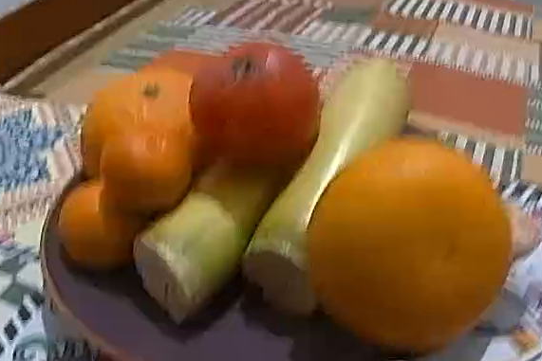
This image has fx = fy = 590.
If you cropped inward from the right edge of this photo, which would be cut off first, the large orange at (410,238) or the red tomato at (256,92)?
A) the red tomato
B) the large orange
B
Would denying that the large orange at (410,238) is to the right of the red tomato at (256,92) be a mistake?
A) no
B) yes
B
In pixel coordinates with the origin at the top-left and y increasing downward, which has the larger y value: the large orange at (410,238) or the red tomato at (256,92)?
A) the red tomato
B) the large orange
B
